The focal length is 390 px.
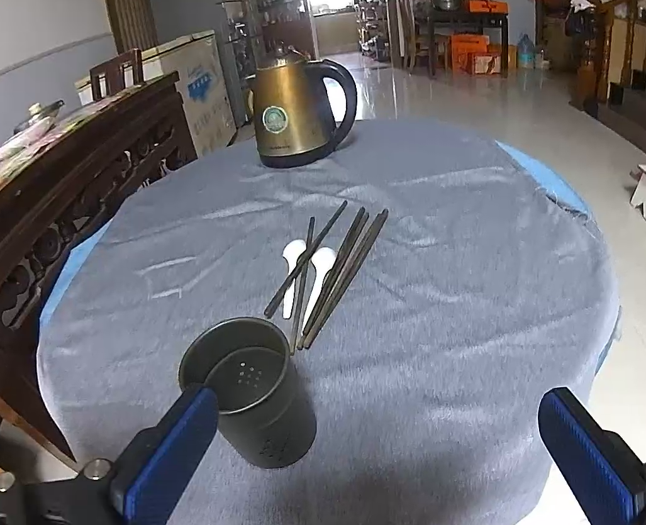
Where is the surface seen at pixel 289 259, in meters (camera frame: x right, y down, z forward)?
(-0.043, -0.004, 0.488)

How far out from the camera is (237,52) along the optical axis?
2.808 meters

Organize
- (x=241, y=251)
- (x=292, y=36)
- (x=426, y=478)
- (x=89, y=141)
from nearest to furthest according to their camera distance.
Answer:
(x=426, y=478)
(x=241, y=251)
(x=89, y=141)
(x=292, y=36)

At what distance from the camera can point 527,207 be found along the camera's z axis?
0.495 meters

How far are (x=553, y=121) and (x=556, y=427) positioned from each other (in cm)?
299.4

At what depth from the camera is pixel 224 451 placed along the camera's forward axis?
0.977 feet

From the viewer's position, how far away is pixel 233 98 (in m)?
2.825

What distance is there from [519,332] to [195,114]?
2199mm

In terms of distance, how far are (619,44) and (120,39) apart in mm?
3781

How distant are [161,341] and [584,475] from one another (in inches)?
17.05

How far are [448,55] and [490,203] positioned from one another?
4102 millimetres

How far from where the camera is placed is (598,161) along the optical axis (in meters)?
1.799

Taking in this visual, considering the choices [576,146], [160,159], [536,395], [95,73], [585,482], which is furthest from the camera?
[576,146]

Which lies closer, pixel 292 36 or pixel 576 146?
pixel 576 146

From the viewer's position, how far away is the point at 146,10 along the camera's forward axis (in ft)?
7.809

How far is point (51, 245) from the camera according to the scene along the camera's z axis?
1.888 ft

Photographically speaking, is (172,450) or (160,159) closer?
(172,450)

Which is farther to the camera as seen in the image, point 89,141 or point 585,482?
point 89,141

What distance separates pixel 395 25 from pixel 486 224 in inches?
178.62

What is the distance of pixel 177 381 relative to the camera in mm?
369

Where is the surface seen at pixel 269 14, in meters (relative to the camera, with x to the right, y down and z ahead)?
(-0.742, -2.978, 3.961)

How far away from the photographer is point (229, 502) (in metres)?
0.261

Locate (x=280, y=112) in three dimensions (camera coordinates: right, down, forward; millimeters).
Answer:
(-83, -273, 667)
